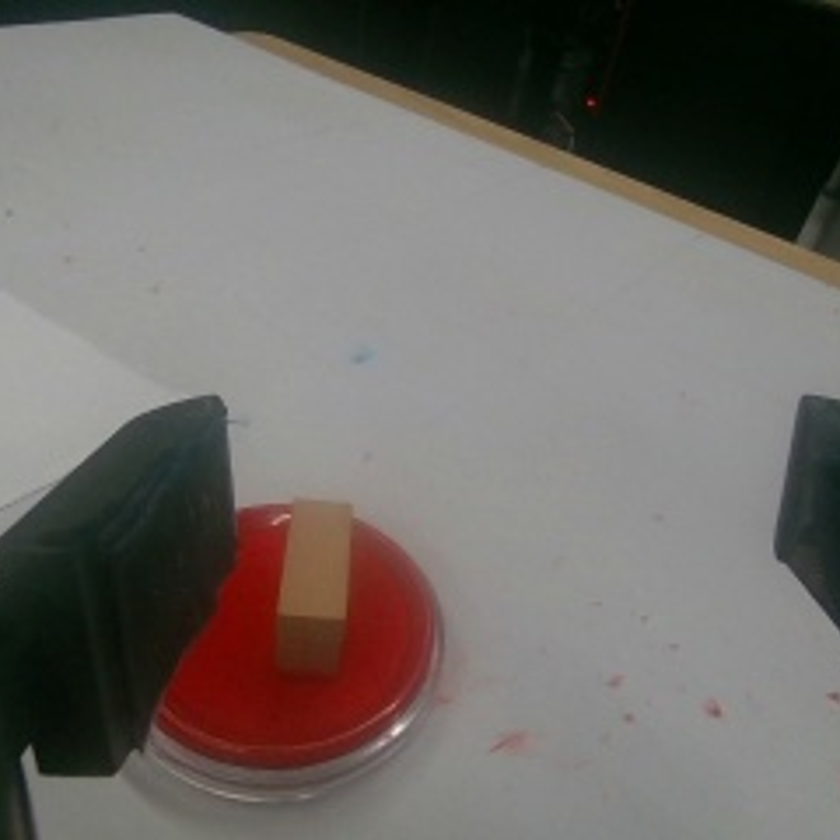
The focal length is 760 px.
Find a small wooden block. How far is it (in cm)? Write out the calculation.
Position in the image: (313, 586)
Opposite edges: (310, 674), (318, 503)
Span in pixels = sqrt((318 - 310)^2 + (674 - 503)^2) = 171 px
Actual span ≈ 4.0 cm
Depth = focal length * actual span / span in pixels = 760 * 4.0 / 171 = 17.8 cm
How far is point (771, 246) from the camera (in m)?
0.524
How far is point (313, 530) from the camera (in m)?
0.183
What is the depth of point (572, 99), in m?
1.930
